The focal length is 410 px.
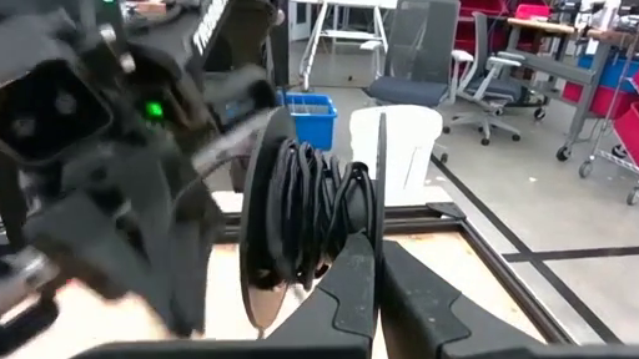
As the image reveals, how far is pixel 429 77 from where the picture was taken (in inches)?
113.32

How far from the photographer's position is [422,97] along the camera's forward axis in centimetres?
255.0

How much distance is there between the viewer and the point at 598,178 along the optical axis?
111.55 inches

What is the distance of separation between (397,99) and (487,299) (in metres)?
2.154

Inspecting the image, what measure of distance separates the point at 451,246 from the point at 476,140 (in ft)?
9.772

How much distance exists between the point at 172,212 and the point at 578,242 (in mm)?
2421

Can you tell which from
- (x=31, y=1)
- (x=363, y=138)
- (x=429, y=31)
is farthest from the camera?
(x=429, y=31)

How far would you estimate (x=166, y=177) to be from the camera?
7.05 inches

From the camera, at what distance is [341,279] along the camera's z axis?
0.255ft

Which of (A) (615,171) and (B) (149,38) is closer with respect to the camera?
(B) (149,38)

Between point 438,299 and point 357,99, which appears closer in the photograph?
point 438,299

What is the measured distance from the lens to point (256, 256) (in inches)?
5.10

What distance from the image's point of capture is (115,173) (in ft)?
0.588

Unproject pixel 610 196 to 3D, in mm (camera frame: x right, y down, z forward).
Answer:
(1945, 112, 2580)

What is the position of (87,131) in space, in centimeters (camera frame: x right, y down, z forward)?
(-10.3, -2.1, 18.4)

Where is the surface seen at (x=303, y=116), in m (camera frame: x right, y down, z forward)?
(-0.075, -0.315, 2.034)

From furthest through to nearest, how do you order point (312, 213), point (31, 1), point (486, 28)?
point (486, 28) → point (31, 1) → point (312, 213)

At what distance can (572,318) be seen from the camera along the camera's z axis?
158.2cm

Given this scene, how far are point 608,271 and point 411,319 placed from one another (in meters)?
2.317

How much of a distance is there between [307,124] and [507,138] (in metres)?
2.238

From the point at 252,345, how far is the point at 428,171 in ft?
9.456

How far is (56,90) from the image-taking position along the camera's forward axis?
0.564 ft

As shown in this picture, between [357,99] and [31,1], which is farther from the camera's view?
[357,99]
